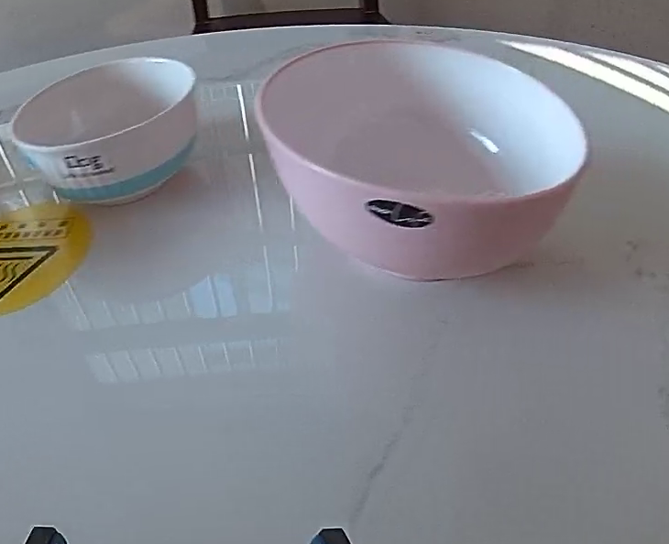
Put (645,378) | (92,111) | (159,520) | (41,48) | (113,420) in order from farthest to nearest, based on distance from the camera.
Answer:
1. (41,48)
2. (92,111)
3. (645,378)
4. (113,420)
5. (159,520)

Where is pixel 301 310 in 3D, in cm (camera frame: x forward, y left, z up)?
(26.6, 1.6, -1.8)

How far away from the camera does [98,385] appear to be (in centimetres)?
23.4

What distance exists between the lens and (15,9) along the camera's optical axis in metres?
0.922

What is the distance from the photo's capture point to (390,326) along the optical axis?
26.1 cm

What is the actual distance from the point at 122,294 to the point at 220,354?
68mm

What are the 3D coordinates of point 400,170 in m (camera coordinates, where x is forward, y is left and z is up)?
(0.306, -0.037, 0.056)

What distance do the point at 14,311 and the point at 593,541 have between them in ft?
0.982

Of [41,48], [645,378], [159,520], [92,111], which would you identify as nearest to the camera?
[159,520]

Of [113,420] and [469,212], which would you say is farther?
[113,420]

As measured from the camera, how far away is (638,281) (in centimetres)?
29.2

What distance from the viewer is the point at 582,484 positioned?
207 millimetres

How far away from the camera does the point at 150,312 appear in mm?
265

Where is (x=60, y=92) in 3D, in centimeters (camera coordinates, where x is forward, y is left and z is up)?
(32.9, 17.0, 12.7)

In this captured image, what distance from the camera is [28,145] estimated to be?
0.887 feet

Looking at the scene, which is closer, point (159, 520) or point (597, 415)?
point (159, 520)

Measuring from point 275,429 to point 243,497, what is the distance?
0.032 meters

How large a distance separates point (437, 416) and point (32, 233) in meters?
0.257

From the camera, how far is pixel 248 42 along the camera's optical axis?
0.507 metres

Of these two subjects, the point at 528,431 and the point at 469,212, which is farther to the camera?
the point at 528,431

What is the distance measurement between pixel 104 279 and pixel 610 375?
0.261 m

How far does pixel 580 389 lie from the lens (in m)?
0.239

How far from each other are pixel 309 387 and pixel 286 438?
0.026m
